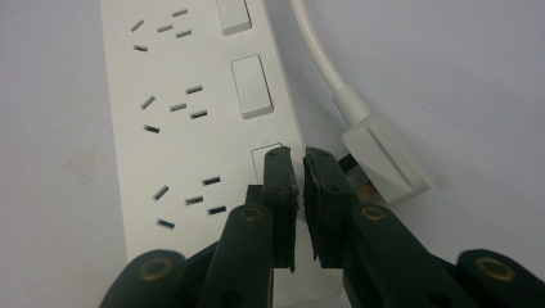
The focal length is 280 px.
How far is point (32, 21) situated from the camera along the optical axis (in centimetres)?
18.7

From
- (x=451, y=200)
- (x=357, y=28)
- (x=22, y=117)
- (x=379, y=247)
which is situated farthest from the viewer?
(x=22, y=117)

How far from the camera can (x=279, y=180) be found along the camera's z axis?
79mm

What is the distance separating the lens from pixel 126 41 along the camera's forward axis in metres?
0.142

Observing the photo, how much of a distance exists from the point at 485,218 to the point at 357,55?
98 millimetres

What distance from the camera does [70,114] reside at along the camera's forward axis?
16.7 centimetres

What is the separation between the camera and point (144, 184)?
12.5cm

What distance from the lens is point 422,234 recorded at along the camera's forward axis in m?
0.126

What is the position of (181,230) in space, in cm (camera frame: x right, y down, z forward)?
(-3.8, 3.3, 11.8)

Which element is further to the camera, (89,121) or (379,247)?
(89,121)

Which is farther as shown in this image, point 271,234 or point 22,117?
point 22,117

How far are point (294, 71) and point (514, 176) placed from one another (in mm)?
115

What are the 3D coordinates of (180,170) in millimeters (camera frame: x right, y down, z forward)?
(-40, 7, 124)

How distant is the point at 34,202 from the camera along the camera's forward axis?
15.9cm

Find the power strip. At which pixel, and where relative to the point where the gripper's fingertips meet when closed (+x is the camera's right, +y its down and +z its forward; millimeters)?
(193, 128), offset (-44, -18, 14)

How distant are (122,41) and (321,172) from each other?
0.414ft

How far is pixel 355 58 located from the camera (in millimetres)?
148

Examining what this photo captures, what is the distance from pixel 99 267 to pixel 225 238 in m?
0.123
